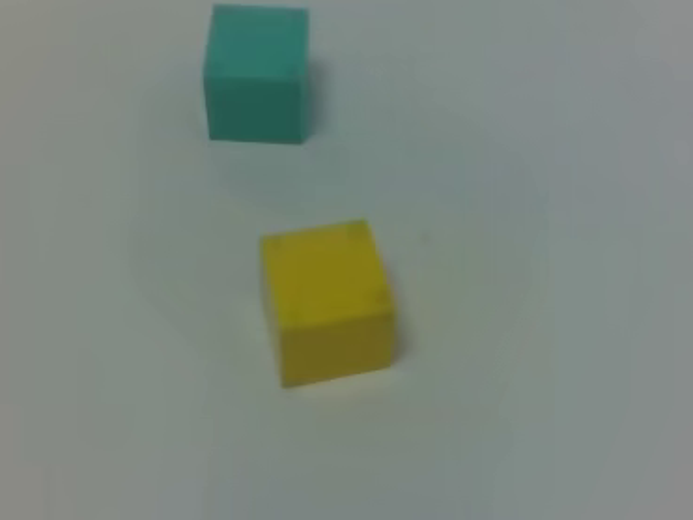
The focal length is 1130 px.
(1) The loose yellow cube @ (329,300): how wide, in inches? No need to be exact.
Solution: 2 in
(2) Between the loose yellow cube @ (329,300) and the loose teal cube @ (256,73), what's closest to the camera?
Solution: The loose yellow cube
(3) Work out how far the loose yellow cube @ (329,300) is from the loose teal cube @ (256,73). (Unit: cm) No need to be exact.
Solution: 12 cm
